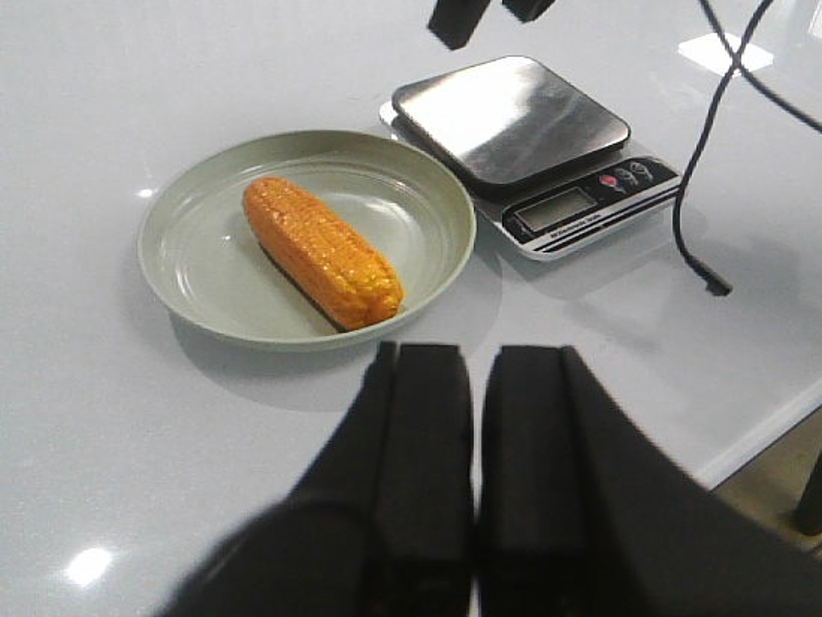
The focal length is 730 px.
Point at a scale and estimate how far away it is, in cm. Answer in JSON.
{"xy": [549, 165], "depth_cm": 48.8}
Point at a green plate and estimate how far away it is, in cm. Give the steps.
Pixel: (204, 265)
Edge pixels: (140, 256), (475, 225)
Apparent span = √((475 - 140)² + (256 - 225)²) = 336 px
Real span ≈ 19.1 cm
Distance from the camera = focal length × real span / apparent span = 730 × 19.1 / 336 = 41.5 cm
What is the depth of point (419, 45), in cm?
69.4
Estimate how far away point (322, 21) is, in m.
0.721
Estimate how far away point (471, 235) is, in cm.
43.9
